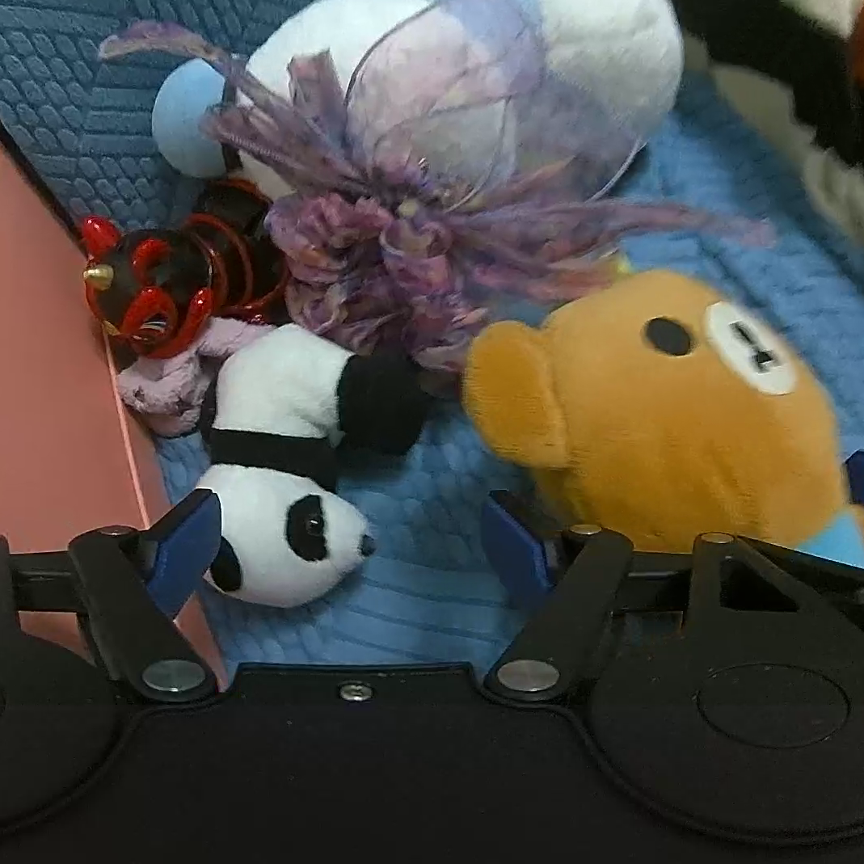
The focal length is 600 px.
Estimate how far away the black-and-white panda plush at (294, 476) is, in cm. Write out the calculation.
Actual size ~ 10.2 cm
Opposite edges: (257, 603), (334, 343)
Size in the image = sqrt((334 - 257)**2 + (603 - 343)**2) = 271 px
Depth = focal length * actual size / size in the image = 600 * 10.2 / 271 = 22.6 cm
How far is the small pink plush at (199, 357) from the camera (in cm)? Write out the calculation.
Actual size ~ 6.3 cm
Opposite edges: (142, 414), (237, 320)
Size in the image = sqrt((237 - 142)**2 + (414 - 320)**2) = 134 px
Depth = focal length * actual size / size in the image = 600 * 6.3 / 134 = 28.2 cm
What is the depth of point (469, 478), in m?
0.241
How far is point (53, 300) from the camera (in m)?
0.251
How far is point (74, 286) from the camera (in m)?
0.280
